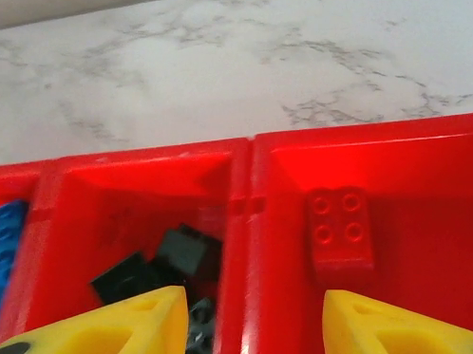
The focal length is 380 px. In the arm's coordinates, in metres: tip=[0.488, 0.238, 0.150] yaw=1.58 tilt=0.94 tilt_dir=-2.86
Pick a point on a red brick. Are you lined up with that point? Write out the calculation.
Red brick: at (340, 226)
Spot straight below the gripper: (338, 330)
Gap right in the image: about 0.009 m
Gap up in the image: about 0.050 m
Image right, in the arm's axes = (cos(yaw), sin(yaw)) = (cos(1.58), sin(1.58)) = (-0.009, 1.000)
Image up, in the arm's axes = (-sin(yaw), cos(yaw)) = (-1.000, -0.009)
Move = gap right * image right + gap up * image up = 0.009 * (-0.009, 1.000) + 0.050 * (-1.000, -0.009) = (-0.050, 0.009) m
Target = tip + move = (0.488, 0.238) + (-0.050, 0.009) = (0.438, 0.247) m
Distance to move = sqrt((-0.050)^2 + 0.009^2) = 0.051 m
Lined up (within 0.02 m)? 0.051 >= 0.02, so no
